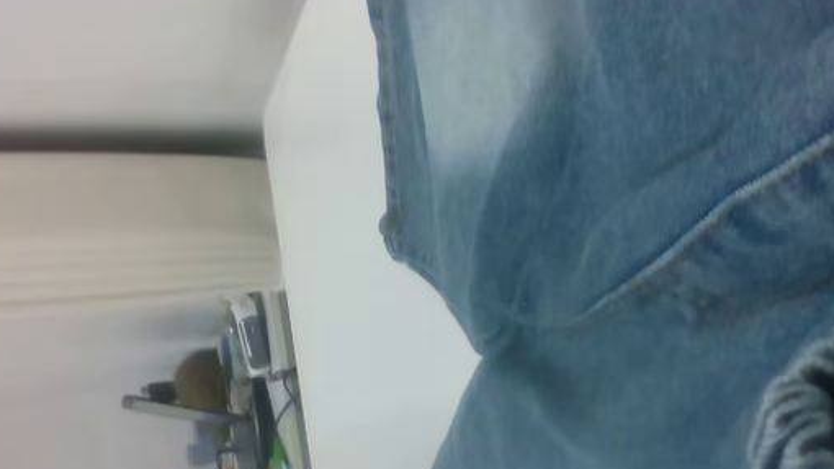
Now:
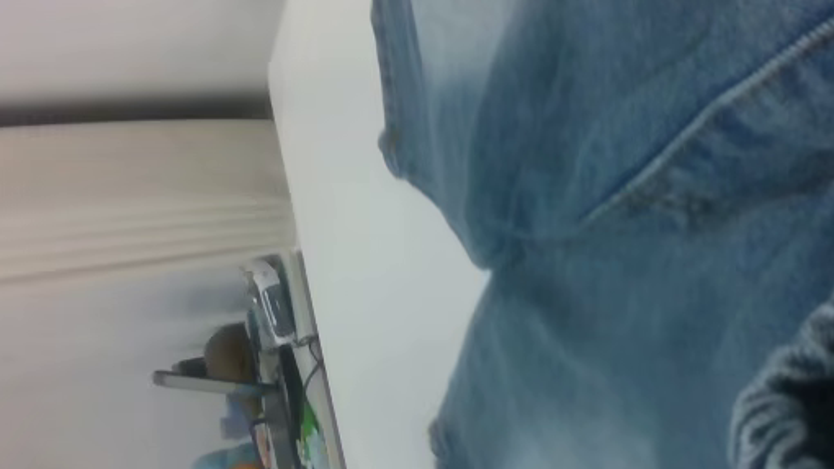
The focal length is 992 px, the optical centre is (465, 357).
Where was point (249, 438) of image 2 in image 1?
[214, 466]
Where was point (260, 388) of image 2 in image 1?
[230, 417]
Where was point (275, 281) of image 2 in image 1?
[253, 313]
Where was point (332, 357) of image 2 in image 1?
[311, 401]
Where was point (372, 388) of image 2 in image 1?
[350, 437]
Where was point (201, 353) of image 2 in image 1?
[171, 377]
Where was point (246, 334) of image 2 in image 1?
[218, 361]
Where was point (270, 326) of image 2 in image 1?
[245, 356]
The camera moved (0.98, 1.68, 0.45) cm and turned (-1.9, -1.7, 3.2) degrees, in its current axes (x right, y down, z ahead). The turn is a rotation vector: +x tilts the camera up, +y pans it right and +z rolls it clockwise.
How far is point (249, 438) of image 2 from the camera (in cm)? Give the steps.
Same point in image 1: (214, 466)
Lens distortion: small
Without the rotation = (214, 466) rotated by (1.9, 1.7, -3.2) degrees = (251, 445)
Disparity in y = 445 - 438 = 7 px, too small to triangulate
Depth by eye: about 260.1 cm
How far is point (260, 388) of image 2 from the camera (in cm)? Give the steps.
Same point in image 1: (230, 417)
Lens distortion: small
Without the rotation = (230, 417) rotated by (1.9, 1.7, -3.2) degrees = (264, 396)
Disparity in y = 396 - 388 = 8 px, too small to triangulate
Depth by eye: about 220.3 cm
